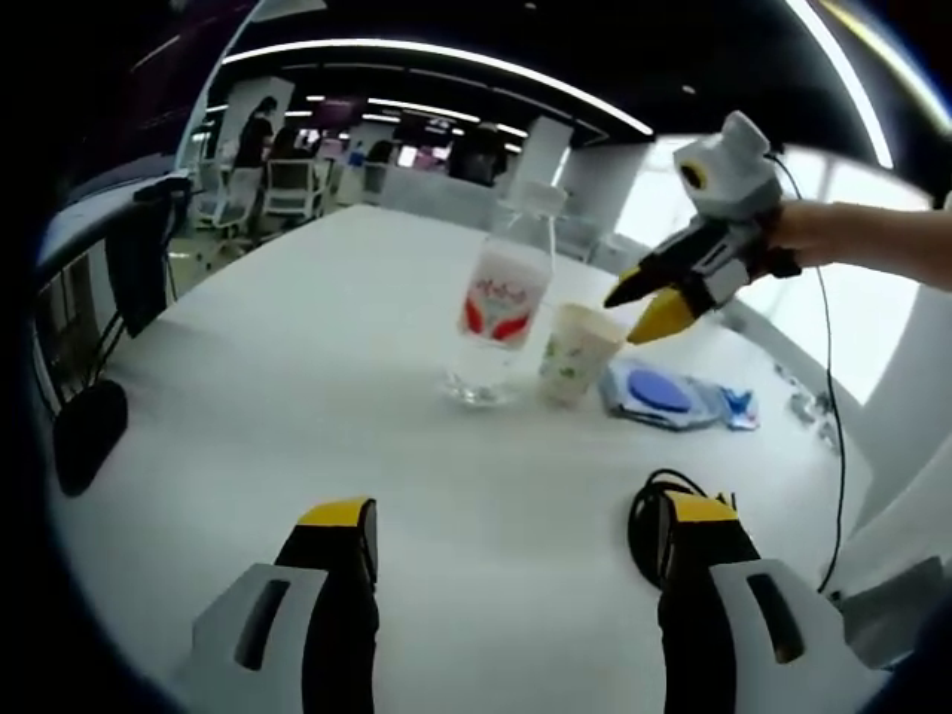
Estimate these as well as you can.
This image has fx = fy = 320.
Before I do anything, I need to know how wide the pale paper cup is. Round it.
About 6 cm across.
How long would the pale paper cup be if I held it up to a ruler? Round it.
Around 10 cm, longest side.
Between the bottle and the pale paper cup, which is at greater depth?
That's the pale paper cup.
